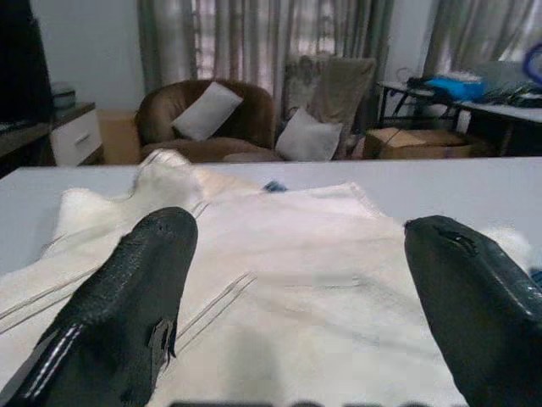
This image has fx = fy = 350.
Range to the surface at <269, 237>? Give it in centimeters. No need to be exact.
29 centimeters

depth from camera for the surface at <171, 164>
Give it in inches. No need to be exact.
18 inches

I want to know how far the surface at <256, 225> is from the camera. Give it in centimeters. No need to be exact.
31 centimeters

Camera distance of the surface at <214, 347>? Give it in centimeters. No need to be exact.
20 centimeters

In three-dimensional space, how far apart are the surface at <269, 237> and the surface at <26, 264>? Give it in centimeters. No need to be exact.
24 centimeters

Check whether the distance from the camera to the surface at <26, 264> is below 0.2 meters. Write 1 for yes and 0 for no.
0

